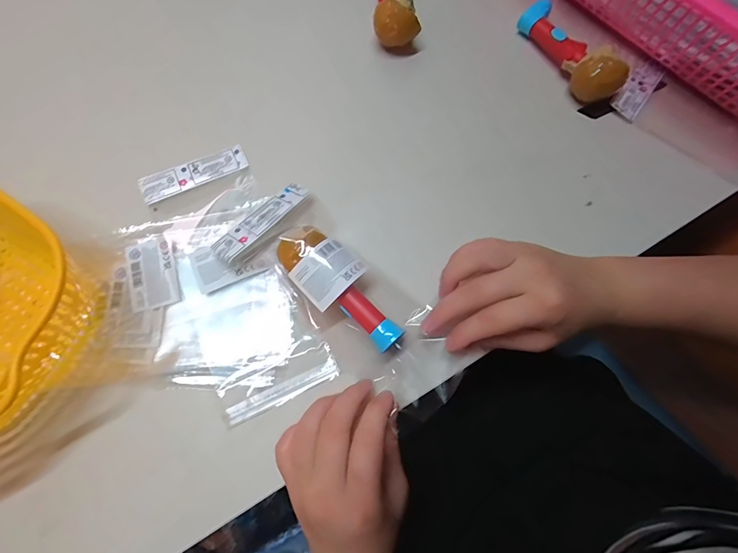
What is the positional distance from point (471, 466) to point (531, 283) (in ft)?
1.920

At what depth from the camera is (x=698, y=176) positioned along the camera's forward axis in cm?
38.3

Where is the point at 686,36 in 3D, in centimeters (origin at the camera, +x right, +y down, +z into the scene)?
(29.7, -22.6, 36.0)

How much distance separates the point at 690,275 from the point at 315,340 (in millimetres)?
287

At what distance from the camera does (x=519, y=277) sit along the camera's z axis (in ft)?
0.886

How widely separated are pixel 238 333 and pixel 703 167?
46.8cm

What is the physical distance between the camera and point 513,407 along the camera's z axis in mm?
729

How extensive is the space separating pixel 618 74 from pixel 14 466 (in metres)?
0.605

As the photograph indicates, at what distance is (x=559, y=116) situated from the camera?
1.315 ft

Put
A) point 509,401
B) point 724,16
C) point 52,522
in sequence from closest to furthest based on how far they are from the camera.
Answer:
point 52,522 < point 724,16 < point 509,401

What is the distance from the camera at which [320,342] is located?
0.308 meters

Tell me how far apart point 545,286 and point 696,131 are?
0.293m

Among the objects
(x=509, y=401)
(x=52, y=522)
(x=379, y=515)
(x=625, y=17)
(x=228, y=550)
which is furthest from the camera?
(x=509, y=401)

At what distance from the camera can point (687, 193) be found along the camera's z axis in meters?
0.390

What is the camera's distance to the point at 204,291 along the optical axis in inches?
12.21

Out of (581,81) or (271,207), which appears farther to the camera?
(581,81)

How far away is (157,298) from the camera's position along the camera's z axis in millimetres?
311

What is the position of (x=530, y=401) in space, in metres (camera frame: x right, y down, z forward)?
(0.294, 0.229, 0.711)

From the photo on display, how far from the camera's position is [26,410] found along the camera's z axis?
0.939 feet

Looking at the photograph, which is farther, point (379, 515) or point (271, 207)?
point (271, 207)

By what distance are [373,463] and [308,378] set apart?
86 mm

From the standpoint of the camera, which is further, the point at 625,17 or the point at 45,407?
the point at 625,17

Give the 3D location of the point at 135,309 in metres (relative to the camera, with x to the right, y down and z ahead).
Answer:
(-0.197, 0.028, 0.308)
